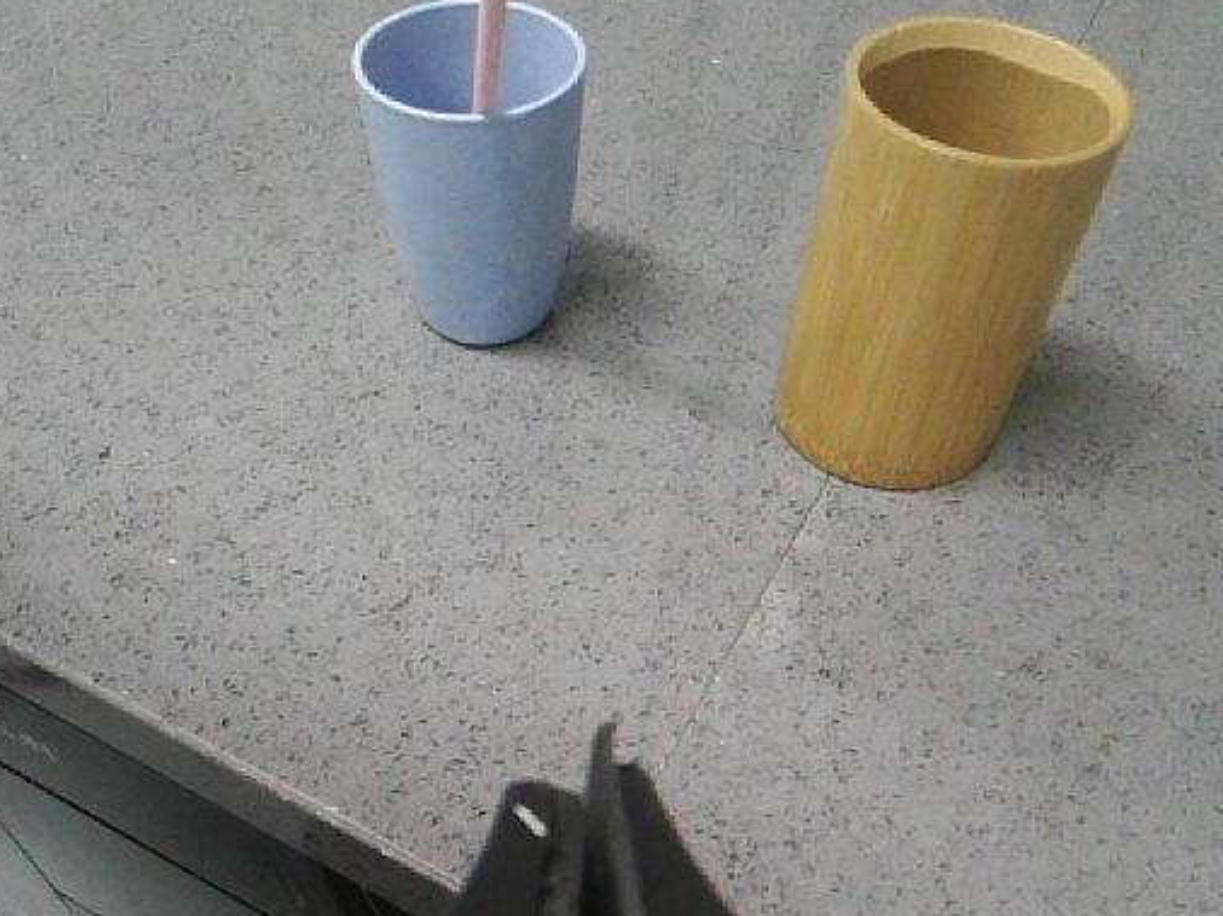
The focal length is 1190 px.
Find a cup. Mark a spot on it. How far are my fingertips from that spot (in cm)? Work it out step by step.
Where the fingertips would meet: pixel (588, 869), depth ≈ 11.7 cm
Cup: pixel (477, 189), depth ≈ 39.8 cm
Forward = object depth - fingertip depth = 39.8 - 11.7 = 28.1 cm
Right of the fingertips ≈ -3.0 cm
Down from the fingertips ≈ -15.0 cm
Straight-line distance = sqrt(forward^2 + right^2 + down^2) = sqrt(28.1^2 + (-3.0)^2 + (-15.0)^2) = 32.0 cm
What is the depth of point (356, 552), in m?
0.400
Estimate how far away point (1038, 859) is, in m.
0.332
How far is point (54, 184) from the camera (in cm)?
53.6
